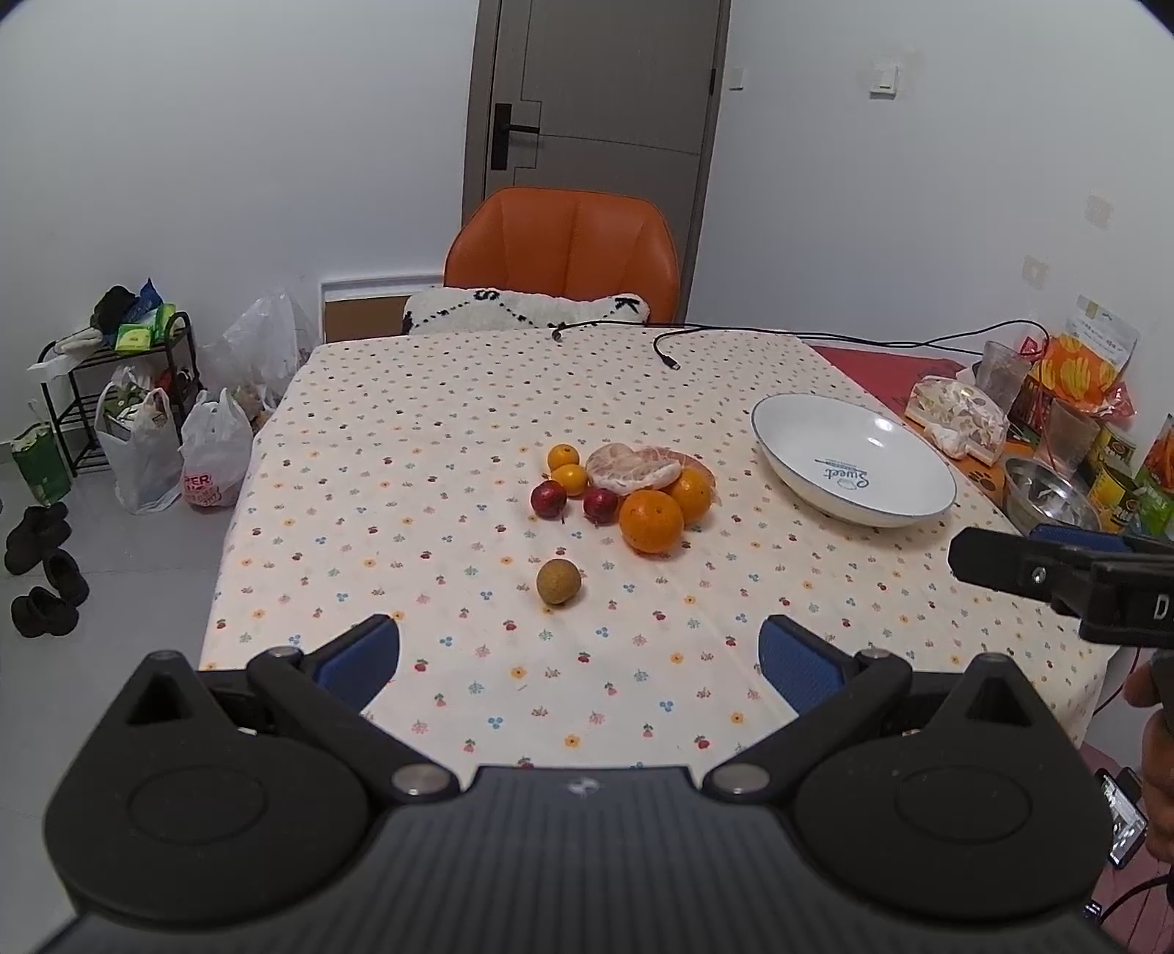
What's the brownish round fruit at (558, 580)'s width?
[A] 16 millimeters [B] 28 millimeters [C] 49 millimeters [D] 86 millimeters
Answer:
B
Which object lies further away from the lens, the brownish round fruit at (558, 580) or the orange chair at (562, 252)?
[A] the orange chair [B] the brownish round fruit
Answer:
A
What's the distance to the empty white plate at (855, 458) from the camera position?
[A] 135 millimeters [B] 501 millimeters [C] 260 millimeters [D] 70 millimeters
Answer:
B
